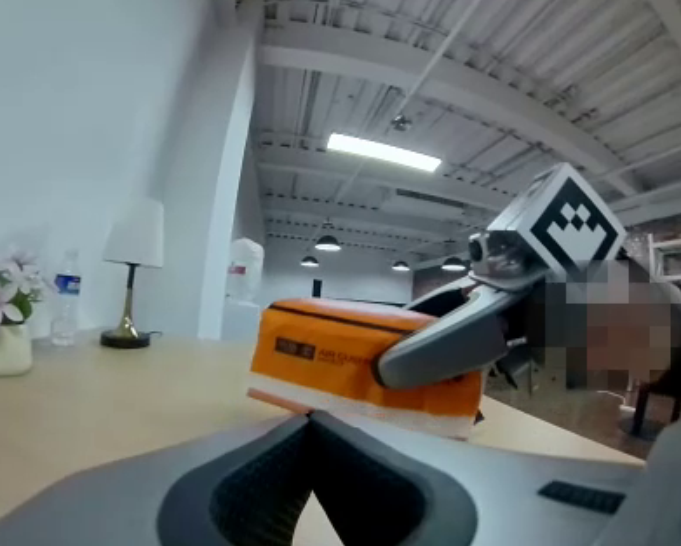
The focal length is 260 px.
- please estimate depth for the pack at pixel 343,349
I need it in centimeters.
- Around 16.9 centimeters.
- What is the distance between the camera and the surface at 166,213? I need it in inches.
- The camera is 39.6 inches from the surface at 166,213.
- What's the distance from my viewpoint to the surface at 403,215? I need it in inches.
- Roughly 182.0 inches from the viewpoint.
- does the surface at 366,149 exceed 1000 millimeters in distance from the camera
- yep
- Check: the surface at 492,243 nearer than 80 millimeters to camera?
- nope
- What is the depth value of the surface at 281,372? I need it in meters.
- The depth is 0.175 meters.
